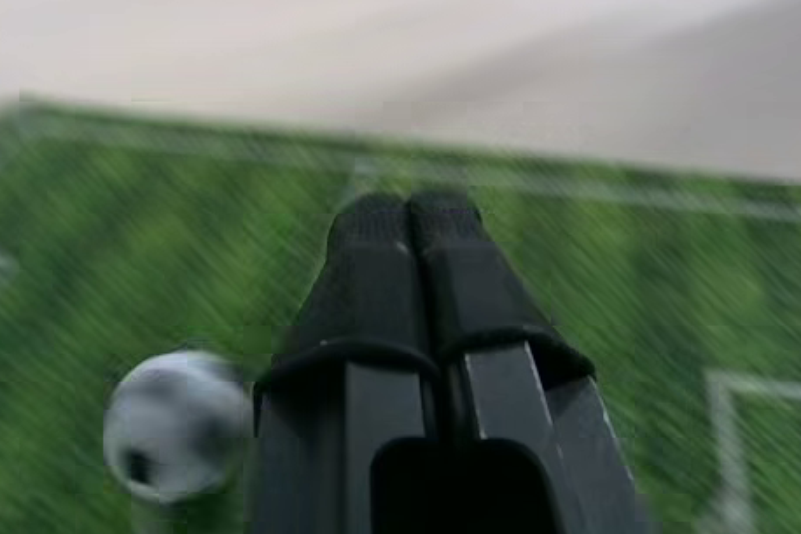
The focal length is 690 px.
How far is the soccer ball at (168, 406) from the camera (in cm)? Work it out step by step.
Physical size ≈ 2.3 cm
Edge pixels: (152, 357), (198, 493)
Apparent size = √((198 - 152)² + (493 - 357)²) = 144 px
Depth = focal length · physical size / apparent size = 690 · 2.3 / 144 = 11.0 cm
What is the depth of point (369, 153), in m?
0.185
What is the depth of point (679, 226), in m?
0.153
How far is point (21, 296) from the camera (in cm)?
15.4
